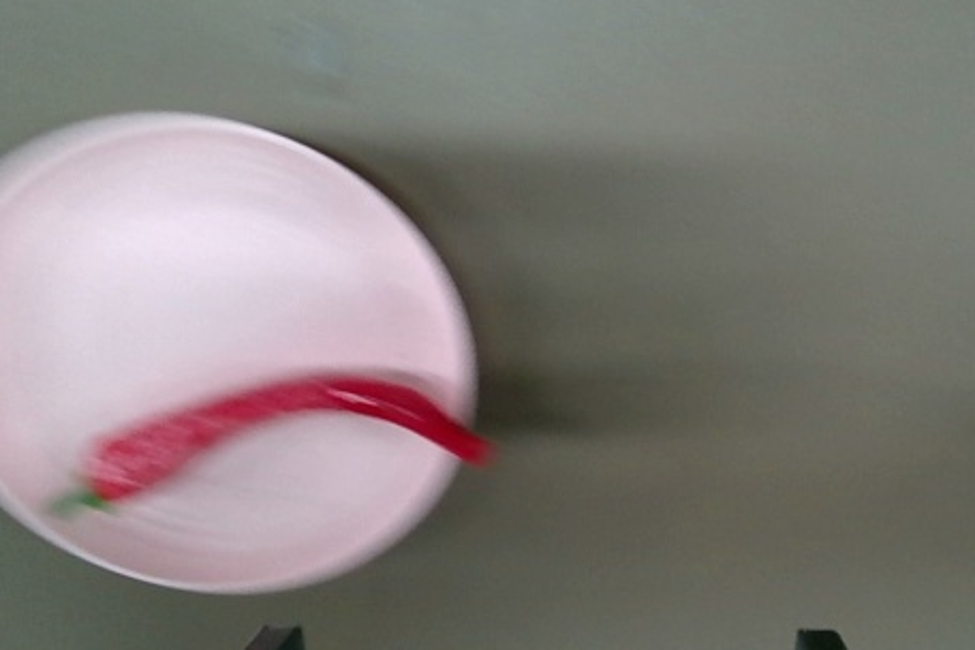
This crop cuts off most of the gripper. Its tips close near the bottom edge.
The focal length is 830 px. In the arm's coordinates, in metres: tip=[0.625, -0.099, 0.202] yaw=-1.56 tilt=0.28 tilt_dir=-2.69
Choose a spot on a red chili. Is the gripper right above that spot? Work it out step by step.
Red chili: pixel (287, 396)
Going straight down, the gripper lands at: (520, 315)
Error right in the image ≈ -0.098 m
Error up in the image ≈ -0.024 m
Image right, in the arm's axes = (cos(yaw), sin(yaw)) = (cos(-1.56), sin(-1.56)) = (0.011, -1.000)
Image up, in the arm's axes = (-sin(yaw), cos(yaw)) = (1.000, 0.011)
Move = error right × image right + error up × image up = -0.098 × (0.011, -1.000) + (-0.024) × (1.000, 0.011) = (-0.025, 0.098) m
Goal = tip + move = (0.625, -0.099) + (-0.025, 0.098) = (0.600, -0.001) m
Length of the move = √((-0.025)² + 0.098²) = 0.101 m
Lined up (within 0.02 m)? 0.101 ≥ 0.02, so no
